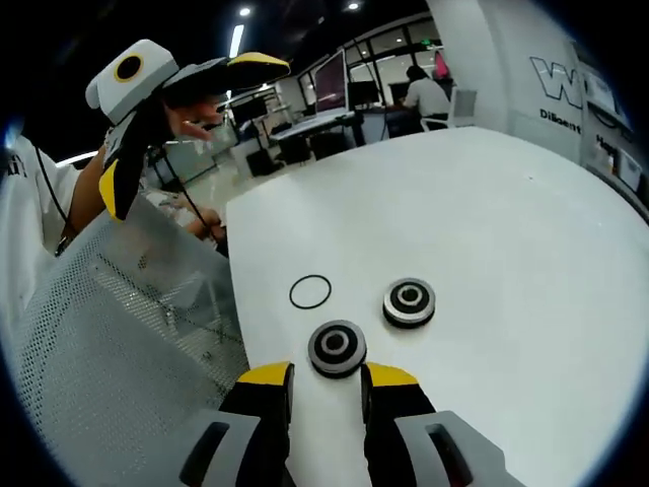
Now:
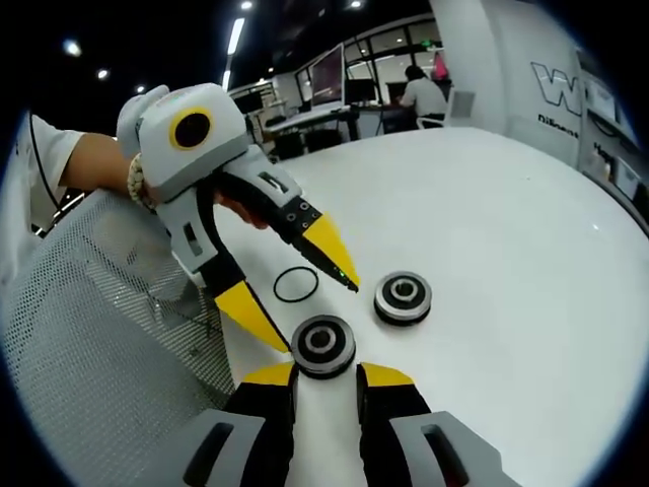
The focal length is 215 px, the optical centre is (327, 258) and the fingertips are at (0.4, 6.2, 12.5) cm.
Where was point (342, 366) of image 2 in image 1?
[354, 366]
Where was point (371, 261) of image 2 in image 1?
[379, 267]
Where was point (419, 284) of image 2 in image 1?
[423, 290]
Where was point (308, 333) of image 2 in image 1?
[324, 337]
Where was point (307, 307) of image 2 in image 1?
[322, 313]
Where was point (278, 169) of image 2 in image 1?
[286, 179]
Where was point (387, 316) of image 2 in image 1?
[395, 319]
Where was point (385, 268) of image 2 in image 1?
[393, 275]
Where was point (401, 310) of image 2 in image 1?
[407, 314]
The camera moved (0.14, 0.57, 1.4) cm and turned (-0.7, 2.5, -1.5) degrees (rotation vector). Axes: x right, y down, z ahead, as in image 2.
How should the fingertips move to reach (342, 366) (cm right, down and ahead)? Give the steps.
Match in image 1: (354, 366)
Lens distortion: small
With the camera's turn undone = (354, 366) rotated by (0.7, -2.5, 1.5) degrees = (342, 363)
Disparity in y = 363 − 366 = -3 px, too small to triangulate
Depth ≈ 11.9 cm
Right of the camera ≈ 0.9 cm
Down from the camera ≈ 6.6 cm
From the fingertips = (right, down, depth) − fingertips = (0.9, 6.6, 11.9) − (0.4, 6.2, 12.5) = (0.5, 0.4, -0.6) cm
Would closing now pinch that exact spot? yes
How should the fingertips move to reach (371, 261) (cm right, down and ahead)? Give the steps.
Match in image 1: (379, 267)
Lens distortion: small
With the camera's turn undone = (379, 267) rotated by (0.7, -2.5, 1.5) degrees = (369, 266)
Disparity in y = 266 − 261 = 5 px, too small to triangulate
Depth ≈ 20.0 cm
Right of the camera = (x − centre x) × depth / focal length = (371 − 327) × 20.0 / 215 = 4.1 cm
Down from the camera = (y − centre y) × depth / focal length = (261 − 258) × 20.0 / 215 = 0.3 cm
From the fingertips = (right, down, depth) − fingertips = (4.1, 0.3, 20.0) − (0.4, 6.2, 12.5) = (3.7, -5.9, 7.5) cm
Would closing now pinch that exact spot? no
